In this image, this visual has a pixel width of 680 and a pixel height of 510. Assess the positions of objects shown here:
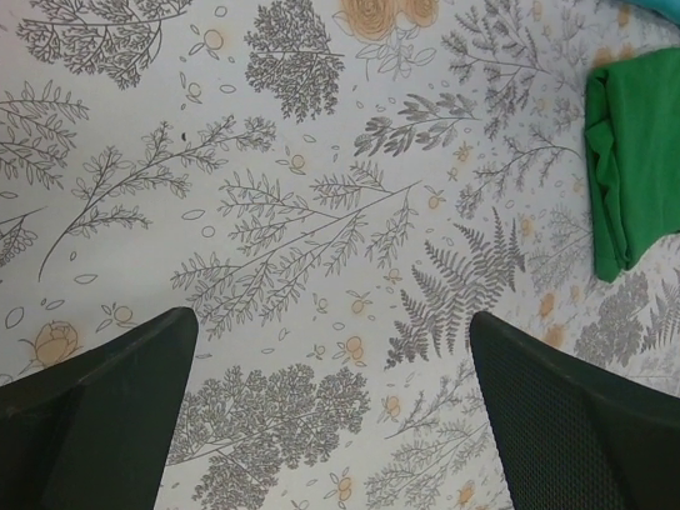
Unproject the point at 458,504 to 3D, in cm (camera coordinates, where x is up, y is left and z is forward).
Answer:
(-20.3, -9.6, 39.5)

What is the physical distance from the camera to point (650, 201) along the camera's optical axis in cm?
46.9

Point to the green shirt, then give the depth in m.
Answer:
(650, 158), 0.456 m

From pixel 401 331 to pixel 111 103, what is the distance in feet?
0.716

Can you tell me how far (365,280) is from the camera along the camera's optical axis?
1.000 feet

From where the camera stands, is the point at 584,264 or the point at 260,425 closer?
the point at 260,425

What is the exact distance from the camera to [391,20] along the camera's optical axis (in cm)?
28.9

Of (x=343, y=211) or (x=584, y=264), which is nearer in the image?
(x=343, y=211)

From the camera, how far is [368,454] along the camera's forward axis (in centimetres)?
32.8

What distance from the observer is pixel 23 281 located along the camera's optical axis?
0.651ft

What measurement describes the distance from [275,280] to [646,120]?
1.231ft

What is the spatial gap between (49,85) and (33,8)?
0.029 m

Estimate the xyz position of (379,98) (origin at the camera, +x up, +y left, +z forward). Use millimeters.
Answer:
(93, -23, 292)

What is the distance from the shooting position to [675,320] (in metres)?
0.604

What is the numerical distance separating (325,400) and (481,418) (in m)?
0.163

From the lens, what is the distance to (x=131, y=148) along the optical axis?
8.51 inches

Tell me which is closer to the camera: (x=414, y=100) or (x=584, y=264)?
(x=414, y=100)

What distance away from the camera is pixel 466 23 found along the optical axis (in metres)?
0.325
